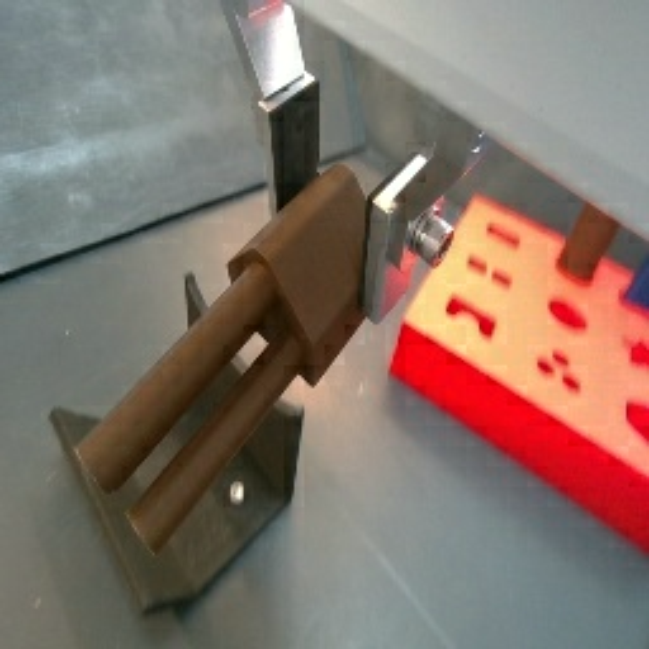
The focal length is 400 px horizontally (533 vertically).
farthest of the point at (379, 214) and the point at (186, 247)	The point at (186, 247)
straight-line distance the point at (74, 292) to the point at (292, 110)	31.5 centimetres
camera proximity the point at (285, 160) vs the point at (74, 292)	The point at (285, 160)
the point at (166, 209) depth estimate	44.2 centimetres
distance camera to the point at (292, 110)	13.4 centimetres
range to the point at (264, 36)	12.4 centimetres
